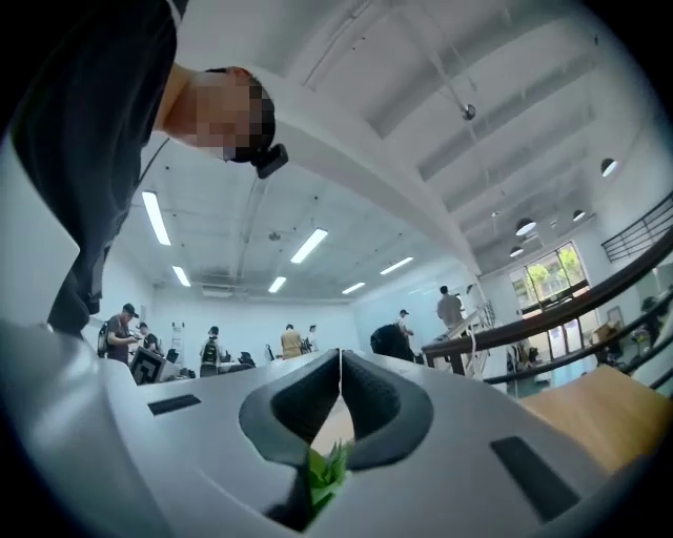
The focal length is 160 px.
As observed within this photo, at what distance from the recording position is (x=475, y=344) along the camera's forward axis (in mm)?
561

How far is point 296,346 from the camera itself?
3.066m

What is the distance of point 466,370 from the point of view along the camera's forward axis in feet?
1.954

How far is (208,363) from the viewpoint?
2.436 metres

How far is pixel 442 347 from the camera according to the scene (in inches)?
27.43
